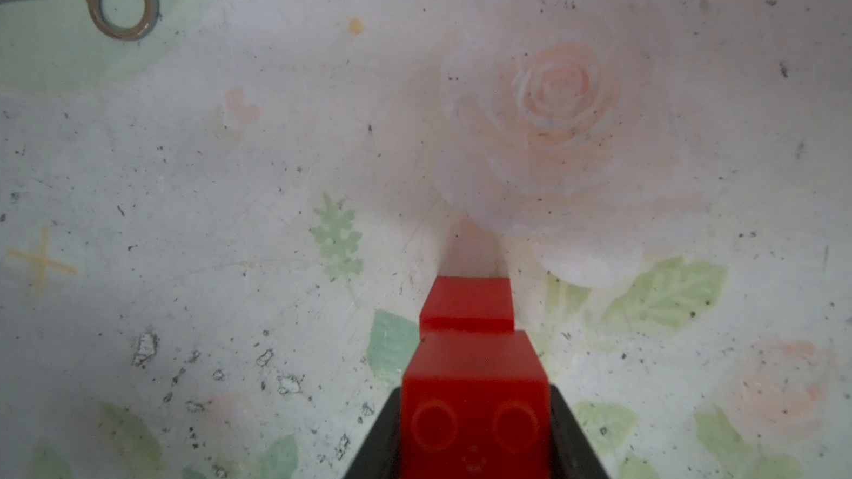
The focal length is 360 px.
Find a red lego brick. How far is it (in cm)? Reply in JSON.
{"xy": [475, 386], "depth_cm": 7.7}
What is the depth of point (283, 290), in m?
0.164
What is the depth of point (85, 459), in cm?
17.8
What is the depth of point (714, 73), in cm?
14.6
